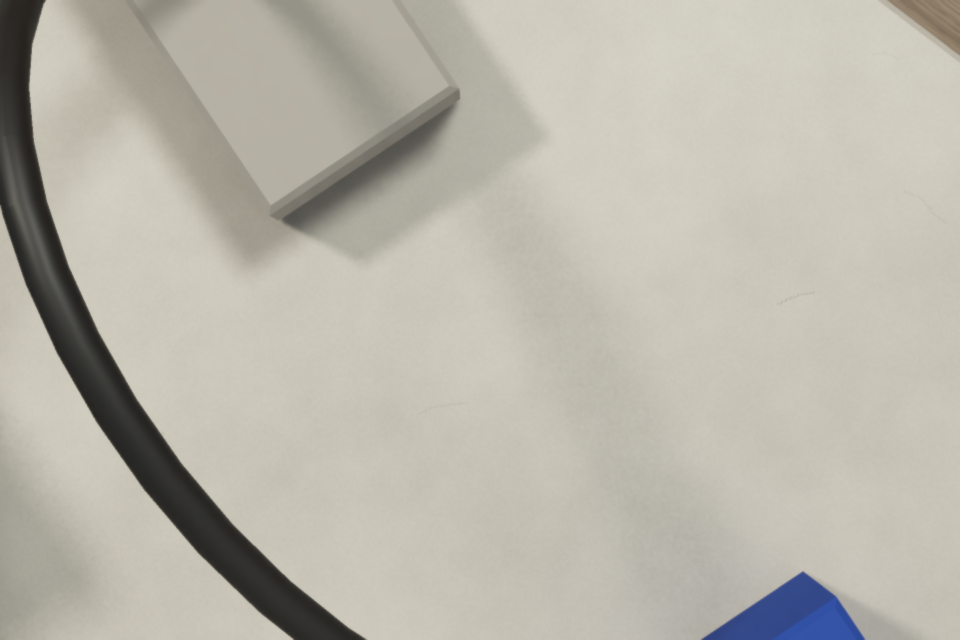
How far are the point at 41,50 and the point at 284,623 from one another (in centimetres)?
25.1

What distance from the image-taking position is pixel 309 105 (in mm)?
763

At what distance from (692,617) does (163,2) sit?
8.99 inches

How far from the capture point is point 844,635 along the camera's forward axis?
72.3 cm

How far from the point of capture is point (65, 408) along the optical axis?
31.59 inches

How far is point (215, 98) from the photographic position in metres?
0.76

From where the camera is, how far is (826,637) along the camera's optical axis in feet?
2.37

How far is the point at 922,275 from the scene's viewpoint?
31.59 inches

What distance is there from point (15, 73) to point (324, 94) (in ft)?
0.56

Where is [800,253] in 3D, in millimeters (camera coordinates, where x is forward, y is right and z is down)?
(802, 91, -19)

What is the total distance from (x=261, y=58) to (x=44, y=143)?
0.259ft

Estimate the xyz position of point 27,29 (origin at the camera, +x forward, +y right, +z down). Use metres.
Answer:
(0.612, -0.098, -0.063)

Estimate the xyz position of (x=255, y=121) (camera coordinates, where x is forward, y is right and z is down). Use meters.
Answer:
(0.763, -0.061, -0.054)

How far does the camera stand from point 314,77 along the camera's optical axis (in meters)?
0.76

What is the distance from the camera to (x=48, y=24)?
0.80 m

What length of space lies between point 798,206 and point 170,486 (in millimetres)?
268

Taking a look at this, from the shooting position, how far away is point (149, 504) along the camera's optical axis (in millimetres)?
802

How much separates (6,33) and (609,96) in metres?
0.24
